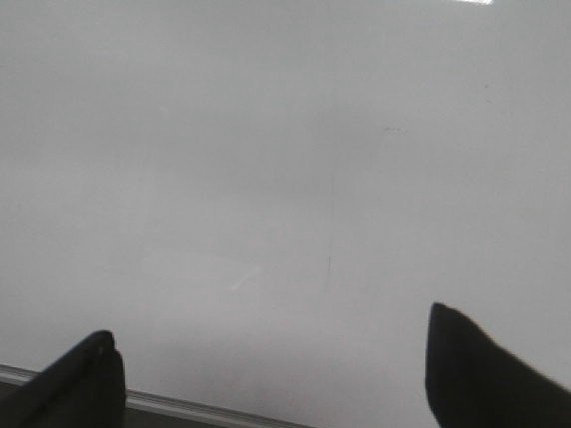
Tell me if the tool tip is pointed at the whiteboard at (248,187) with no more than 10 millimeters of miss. no
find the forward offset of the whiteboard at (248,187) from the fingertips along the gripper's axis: 206 millimeters
